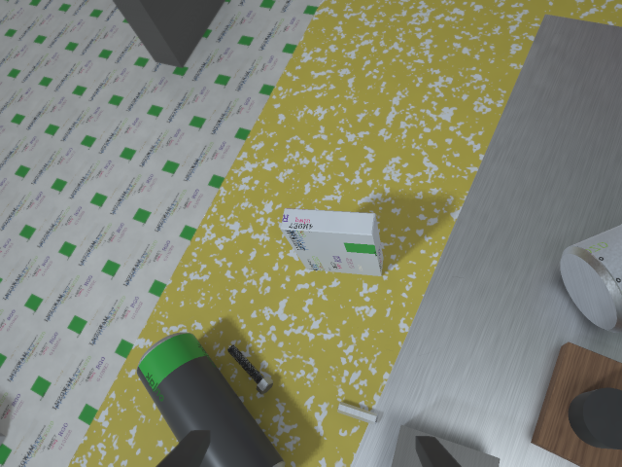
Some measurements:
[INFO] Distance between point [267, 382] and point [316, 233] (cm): 13.2
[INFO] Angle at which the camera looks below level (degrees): 64
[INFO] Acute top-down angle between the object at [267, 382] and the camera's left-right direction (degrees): 45
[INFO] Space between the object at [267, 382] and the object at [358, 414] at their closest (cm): 5.6
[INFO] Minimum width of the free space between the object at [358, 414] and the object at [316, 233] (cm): 10.6
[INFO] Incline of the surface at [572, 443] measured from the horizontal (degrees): 0
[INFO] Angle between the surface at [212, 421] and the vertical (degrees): 71
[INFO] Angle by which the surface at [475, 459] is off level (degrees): 0
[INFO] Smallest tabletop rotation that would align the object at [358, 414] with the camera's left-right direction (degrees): 18
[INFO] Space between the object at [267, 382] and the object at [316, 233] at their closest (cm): 9.0
